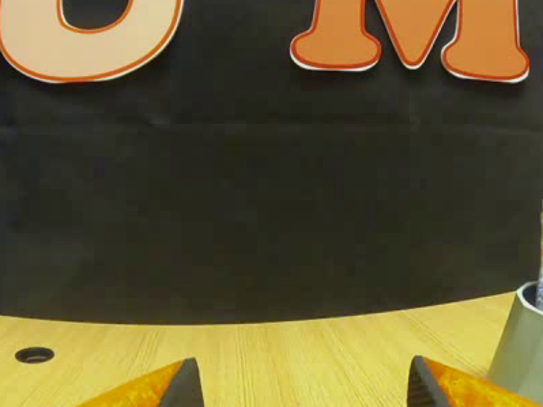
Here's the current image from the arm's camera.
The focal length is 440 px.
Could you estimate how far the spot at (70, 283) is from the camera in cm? 56.6 cm.
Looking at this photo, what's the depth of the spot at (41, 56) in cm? 46.6 cm.
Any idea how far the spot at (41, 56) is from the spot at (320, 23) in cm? 35.9 cm.
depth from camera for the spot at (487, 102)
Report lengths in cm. 57.0 cm.
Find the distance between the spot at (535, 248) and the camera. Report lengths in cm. 65.8 cm.
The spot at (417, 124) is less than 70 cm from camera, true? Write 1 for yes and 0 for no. 1
